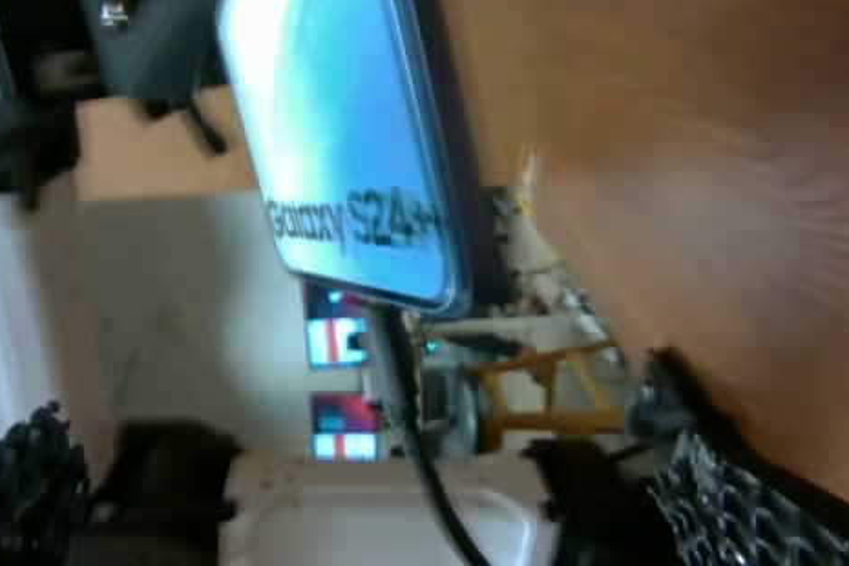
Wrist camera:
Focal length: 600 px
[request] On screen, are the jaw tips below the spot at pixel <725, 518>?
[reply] no
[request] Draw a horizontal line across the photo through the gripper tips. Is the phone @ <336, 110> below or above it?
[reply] above
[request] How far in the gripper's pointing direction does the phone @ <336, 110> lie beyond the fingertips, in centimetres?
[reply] 1.9 centimetres
